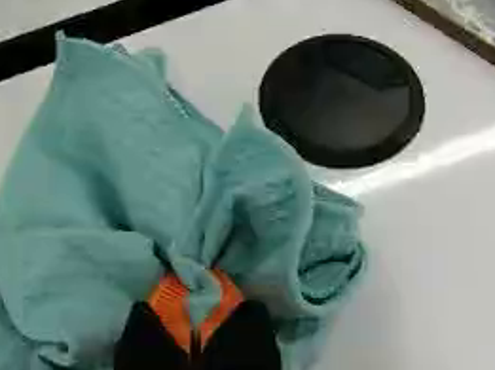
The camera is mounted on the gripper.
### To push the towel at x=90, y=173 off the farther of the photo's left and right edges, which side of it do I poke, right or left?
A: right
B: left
B: left

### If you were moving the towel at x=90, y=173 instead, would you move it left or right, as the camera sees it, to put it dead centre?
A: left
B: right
B: right

